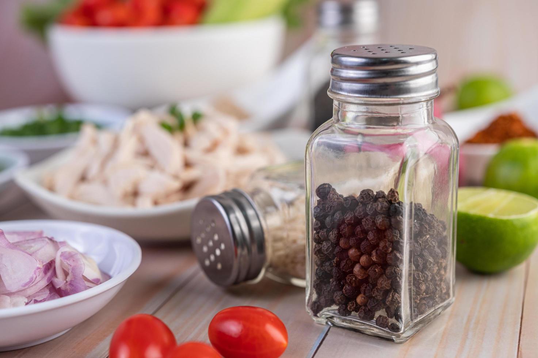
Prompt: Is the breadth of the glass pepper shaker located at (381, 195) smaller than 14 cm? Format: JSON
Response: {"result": true}

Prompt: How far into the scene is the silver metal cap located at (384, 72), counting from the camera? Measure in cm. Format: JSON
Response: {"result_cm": 33.4}

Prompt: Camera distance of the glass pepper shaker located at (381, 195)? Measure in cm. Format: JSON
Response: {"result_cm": 34.5}

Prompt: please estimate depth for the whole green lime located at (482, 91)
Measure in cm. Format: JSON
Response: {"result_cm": 65.1}

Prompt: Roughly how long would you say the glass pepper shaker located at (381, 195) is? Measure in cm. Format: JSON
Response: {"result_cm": 11.3}

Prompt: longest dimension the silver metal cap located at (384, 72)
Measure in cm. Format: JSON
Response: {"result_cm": 3.9}

